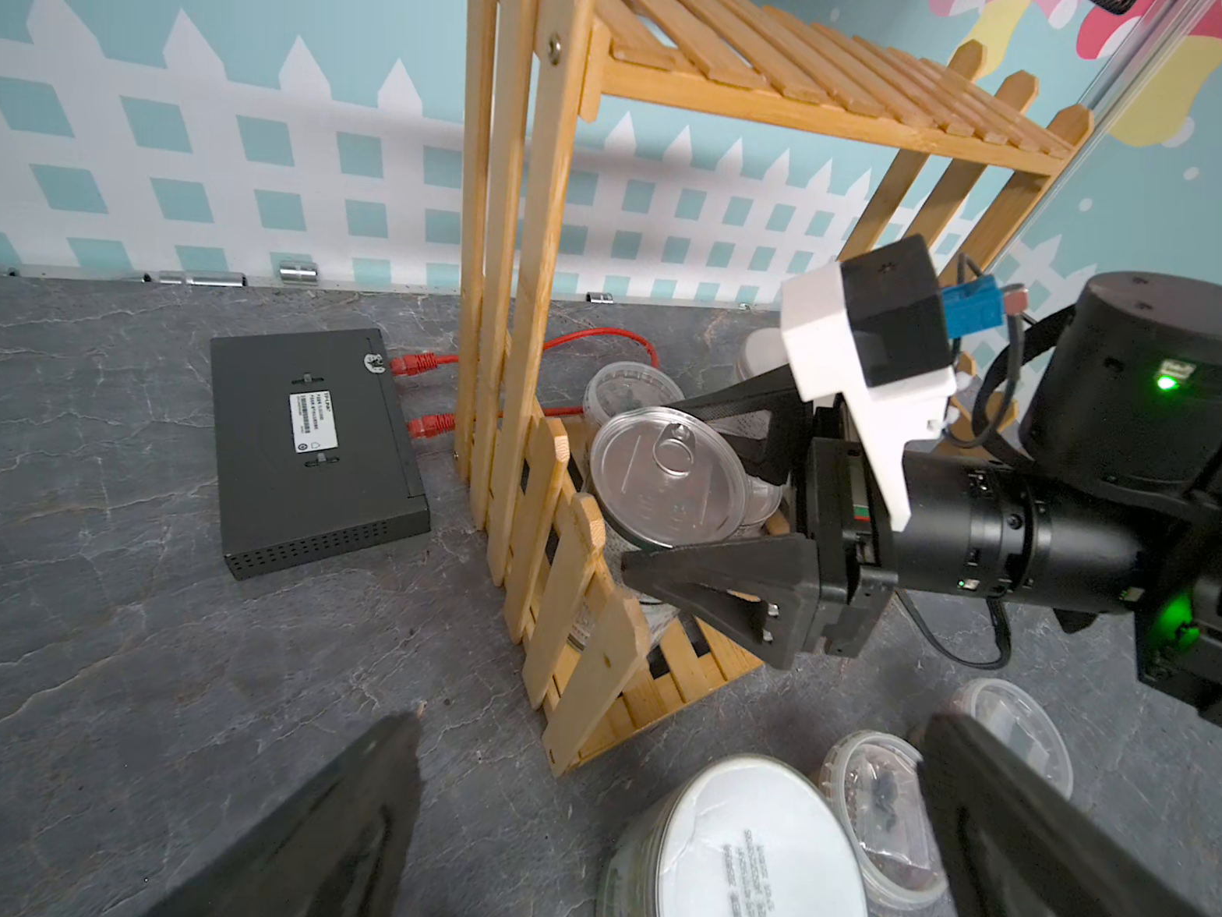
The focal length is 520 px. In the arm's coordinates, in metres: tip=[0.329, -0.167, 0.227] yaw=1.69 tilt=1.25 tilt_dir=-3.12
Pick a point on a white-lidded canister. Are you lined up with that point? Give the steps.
White-lidded canister: at (738, 859)
Going straight down, the gripper lands at: (531, 893)
Gap right in the picture ≈ 0.063 m
Gap up in the picture ≈ 0.002 m
Picture right, in the arm's axes = (cos(yaw), sin(yaw)) = (cos(1.69), sin(1.69)) = (-0.119, 0.993)
Picture up, in the arm's axes = (-sin(yaw), cos(yaw)) = (-0.993, -0.119)
Move = gap right · picture right + gap up · picture up = 0.063 · (-0.119, 0.993) + 0.002 · (-0.993, -0.119) = (-0.009, 0.062) m
Goal = tip + move = (0.329, -0.167) + (-0.009, 0.062) = (0.320, -0.105) m
Length of the move = √((-0.009)² + 0.062²) = 0.063 m
Lined up (within 0.02 m)? 0.063 ≥ 0.02, so no
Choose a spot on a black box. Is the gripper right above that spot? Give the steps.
Black box: at (317, 472)
Going straight down, the gripper lands at: (531, 893)
Gap right in the picture ≈ -0.159 m
Gap up in the picture ≈ 0.174 m
Picture right, in the arm's axes = (cos(yaw), sin(yaw)) = (cos(1.69), sin(1.69)) = (-0.119, 0.993)
Picture up, in the arm's axes = (-sin(yaw), cos(yaw)) = (-0.993, -0.119)
Move = gap right · picture right + gap up · picture up = -0.159 · (-0.119, 0.993) + 0.174 · (-0.993, -0.119) = (-0.154, -0.179) m
Goal = tip + move = (0.329, -0.167) + (-0.154, -0.179) = (0.175, -0.346) m
Length of the move = √((-0.154)² + (-0.179)²) = 0.236 m
Lined up (within 0.02 m)? 0.236 ≥ 0.02, so no
